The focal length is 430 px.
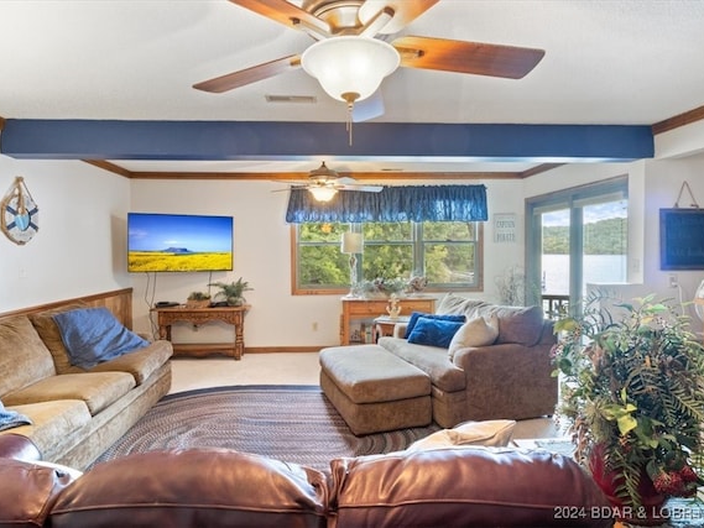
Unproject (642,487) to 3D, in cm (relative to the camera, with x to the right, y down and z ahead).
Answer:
(70, 54, 107)

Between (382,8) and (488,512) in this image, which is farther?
(382,8)

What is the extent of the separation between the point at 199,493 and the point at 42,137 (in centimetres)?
361

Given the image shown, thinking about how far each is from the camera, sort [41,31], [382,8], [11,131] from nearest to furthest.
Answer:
[382,8] → [41,31] → [11,131]

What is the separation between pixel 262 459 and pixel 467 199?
5610 millimetres

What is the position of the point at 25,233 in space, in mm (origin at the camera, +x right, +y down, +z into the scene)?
(-2758, -261, 3560)

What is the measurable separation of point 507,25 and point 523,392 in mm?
2647

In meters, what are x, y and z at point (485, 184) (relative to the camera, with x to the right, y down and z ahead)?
(1.86, -1.11, 6.15)

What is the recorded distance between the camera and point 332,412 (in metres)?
3.65

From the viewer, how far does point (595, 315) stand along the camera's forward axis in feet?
4.11

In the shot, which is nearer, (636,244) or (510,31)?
(510,31)

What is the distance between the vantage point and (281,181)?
19.1 ft

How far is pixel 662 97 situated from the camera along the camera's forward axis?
9.86 ft

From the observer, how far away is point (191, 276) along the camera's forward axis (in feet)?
18.8

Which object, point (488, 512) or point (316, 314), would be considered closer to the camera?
point (488, 512)

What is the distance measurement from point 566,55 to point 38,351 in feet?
12.8

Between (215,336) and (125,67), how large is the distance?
13.1 ft

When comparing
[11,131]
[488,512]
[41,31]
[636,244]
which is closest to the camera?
[488,512]

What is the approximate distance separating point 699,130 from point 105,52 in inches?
157

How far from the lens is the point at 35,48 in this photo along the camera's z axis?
2.13 m

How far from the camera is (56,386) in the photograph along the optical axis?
2790 mm

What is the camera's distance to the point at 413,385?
3.28m

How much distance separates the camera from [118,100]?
291 centimetres
